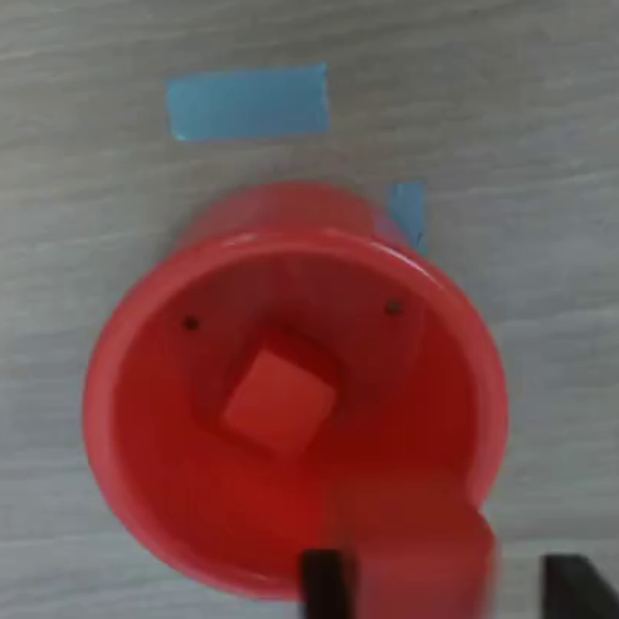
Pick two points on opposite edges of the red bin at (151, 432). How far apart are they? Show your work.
True span: about 9.1 cm
Edge pixels: (95, 479), (464, 295)
Span in pixels = sqrt((464 - 95)^2 + (479 - 295)^2) = 412 px
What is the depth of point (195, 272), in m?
0.195
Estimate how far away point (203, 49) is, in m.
0.250
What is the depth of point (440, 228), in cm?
26.7
